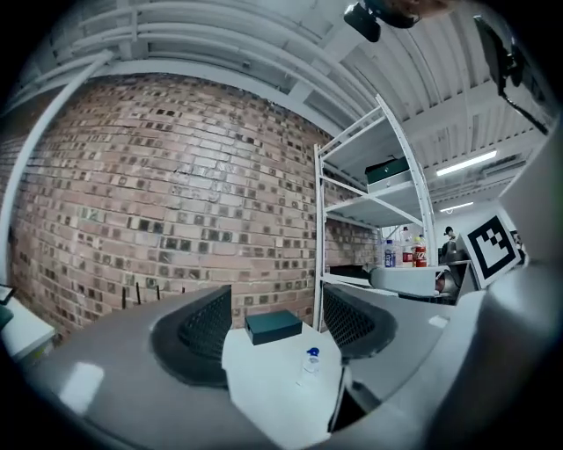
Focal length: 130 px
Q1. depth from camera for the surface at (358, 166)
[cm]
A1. 98.2 centimeters

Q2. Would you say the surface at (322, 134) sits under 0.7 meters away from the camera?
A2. no

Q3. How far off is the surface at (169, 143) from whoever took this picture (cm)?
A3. 51.1 centimeters

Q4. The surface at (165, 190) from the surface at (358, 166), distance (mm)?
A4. 1320 millimeters

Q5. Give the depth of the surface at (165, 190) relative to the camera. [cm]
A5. 48.8 centimeters

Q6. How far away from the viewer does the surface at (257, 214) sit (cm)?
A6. 69.1 centimeters

